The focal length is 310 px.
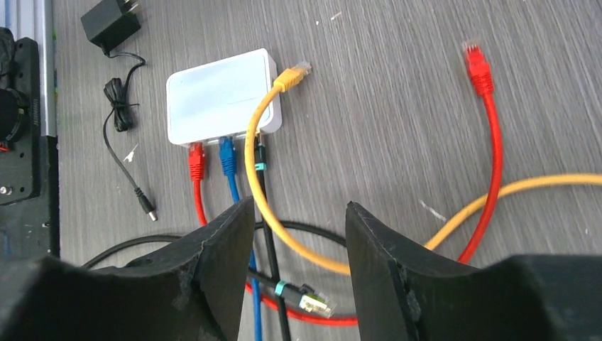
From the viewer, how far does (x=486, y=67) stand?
0.22 metres

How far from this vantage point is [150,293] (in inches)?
1.99

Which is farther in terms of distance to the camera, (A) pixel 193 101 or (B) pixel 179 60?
(B) pixel 179 60

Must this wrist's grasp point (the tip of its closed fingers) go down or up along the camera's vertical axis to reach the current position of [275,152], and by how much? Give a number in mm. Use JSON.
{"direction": "up", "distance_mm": 34}

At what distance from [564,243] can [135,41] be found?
0.43 m

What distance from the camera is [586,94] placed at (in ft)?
0.70

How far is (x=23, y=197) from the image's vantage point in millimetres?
339

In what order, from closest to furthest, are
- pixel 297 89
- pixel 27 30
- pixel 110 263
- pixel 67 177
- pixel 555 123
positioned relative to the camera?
pixel 555 123 < pixel 297 89 < pixel 110 263 < pixel 67 177 < pixel 27 30

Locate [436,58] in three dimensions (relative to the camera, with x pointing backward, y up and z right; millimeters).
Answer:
(-244, 90, 107)

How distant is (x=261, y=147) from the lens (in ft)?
0.86

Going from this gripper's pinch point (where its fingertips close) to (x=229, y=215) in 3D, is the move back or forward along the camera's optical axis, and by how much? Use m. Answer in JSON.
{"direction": "back", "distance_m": 0.033}

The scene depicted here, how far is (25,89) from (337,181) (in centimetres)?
38.9

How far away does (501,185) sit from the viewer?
0.721ft

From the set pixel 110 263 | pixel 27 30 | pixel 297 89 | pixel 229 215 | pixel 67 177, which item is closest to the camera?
pixel 229 215

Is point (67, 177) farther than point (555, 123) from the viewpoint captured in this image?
Yes

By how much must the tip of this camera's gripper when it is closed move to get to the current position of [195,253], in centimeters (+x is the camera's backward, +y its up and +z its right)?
(6.9, -0.5, -2.5)

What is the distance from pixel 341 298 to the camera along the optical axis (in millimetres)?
240

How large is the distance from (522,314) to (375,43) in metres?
0.26

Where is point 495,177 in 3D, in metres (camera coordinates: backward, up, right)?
(-0.213, -0.004, 0.134)

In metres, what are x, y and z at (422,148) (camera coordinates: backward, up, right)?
(-0.239, 0.018, 0.093)

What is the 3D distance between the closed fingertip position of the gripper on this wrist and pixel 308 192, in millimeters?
110

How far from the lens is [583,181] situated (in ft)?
0.67

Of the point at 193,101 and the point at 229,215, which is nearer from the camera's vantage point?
the point at 229,215

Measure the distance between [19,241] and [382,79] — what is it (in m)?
0.42

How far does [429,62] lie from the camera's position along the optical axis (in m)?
0.25

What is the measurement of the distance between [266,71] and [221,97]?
46 mm

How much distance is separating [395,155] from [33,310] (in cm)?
23.6
